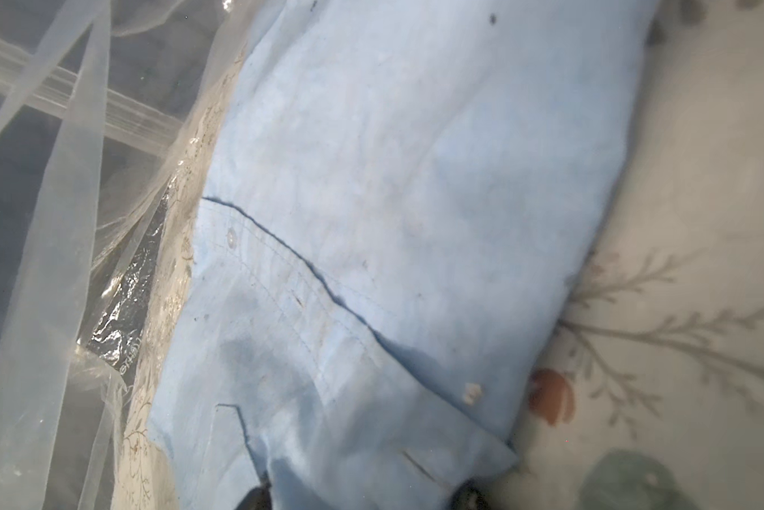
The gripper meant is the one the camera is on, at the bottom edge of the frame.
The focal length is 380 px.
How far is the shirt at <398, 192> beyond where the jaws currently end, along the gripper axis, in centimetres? 4.7 centimetres
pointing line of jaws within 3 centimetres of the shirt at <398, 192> no
